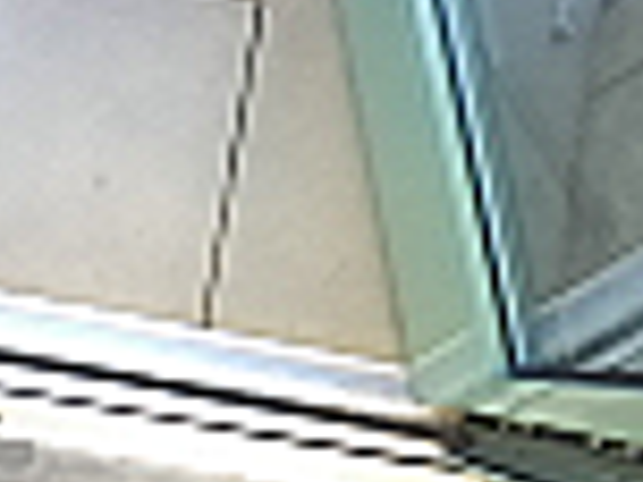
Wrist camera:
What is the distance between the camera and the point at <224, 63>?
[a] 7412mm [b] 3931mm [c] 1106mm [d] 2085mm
c
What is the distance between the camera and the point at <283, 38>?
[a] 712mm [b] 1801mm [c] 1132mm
c
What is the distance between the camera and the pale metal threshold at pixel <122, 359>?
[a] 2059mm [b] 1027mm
b
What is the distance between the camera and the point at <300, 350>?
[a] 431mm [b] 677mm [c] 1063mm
c
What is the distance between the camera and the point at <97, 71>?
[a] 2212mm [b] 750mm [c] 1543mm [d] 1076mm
d
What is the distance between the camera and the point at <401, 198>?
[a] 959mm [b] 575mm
a
